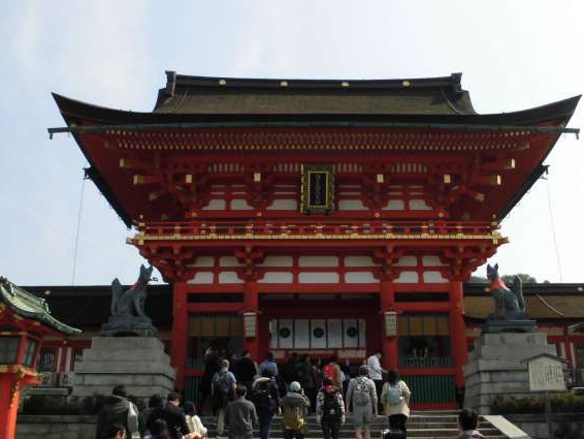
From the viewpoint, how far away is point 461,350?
61.7 ft

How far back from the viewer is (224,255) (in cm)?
2032

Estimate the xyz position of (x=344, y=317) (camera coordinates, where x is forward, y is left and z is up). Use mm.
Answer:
(21628, -1856, -3483)

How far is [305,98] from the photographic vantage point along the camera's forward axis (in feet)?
89.1

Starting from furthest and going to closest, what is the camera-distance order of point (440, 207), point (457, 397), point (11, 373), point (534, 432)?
point (440, 207), point (457, 397), point (534, 432), point (11, 373)

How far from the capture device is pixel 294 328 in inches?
848

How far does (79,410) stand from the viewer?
580 inches

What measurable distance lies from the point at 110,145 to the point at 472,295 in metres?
14.7

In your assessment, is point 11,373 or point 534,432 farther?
point 534,432

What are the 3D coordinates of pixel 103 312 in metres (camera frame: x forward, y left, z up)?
(23.12, 7.03, -3.48)

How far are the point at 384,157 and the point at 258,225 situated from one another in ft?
15.9

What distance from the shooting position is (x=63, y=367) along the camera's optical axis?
2183cm

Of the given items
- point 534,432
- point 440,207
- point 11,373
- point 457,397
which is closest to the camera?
point 11,373

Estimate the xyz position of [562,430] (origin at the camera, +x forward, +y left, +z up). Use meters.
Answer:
(14.13, -6.45, -5.00)

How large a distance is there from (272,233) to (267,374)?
630 cm

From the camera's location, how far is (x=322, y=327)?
21.5 metres

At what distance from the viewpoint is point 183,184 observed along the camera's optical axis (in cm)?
2139

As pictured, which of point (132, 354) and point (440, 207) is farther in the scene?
point (440, 207)

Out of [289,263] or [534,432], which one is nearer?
[534,432]

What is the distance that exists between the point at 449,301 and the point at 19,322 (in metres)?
13.1

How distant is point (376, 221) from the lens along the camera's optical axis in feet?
66.9

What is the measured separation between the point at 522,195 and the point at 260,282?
12.7 m

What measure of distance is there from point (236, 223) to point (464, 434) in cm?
1522
